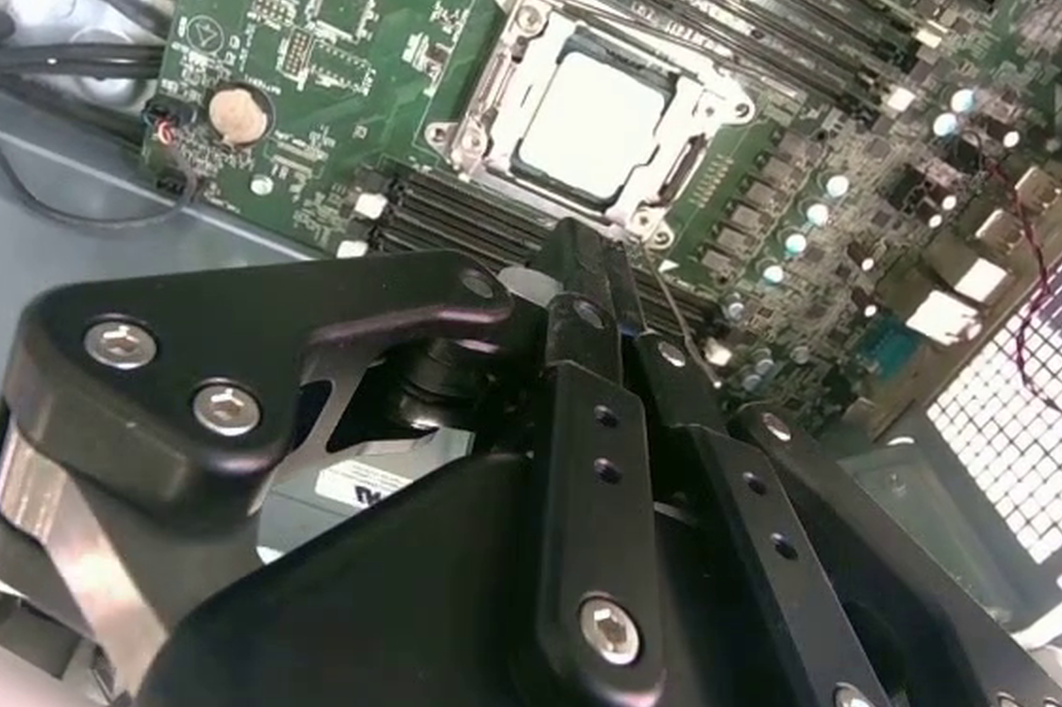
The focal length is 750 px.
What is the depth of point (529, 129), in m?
0.265
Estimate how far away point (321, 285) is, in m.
0.094
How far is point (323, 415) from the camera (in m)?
0.094
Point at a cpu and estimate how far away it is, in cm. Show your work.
Position in the image: (591, 117)
Edges: (566, 185), (622, 72)
Size in pixels = √((622 - 566)² + (185 - 72)²) = 126 px
Real size ≈ 4.4 cm
Depth = focal length × real size / size in pixels = 750 × 4.4 / 126 = 26.2 cm
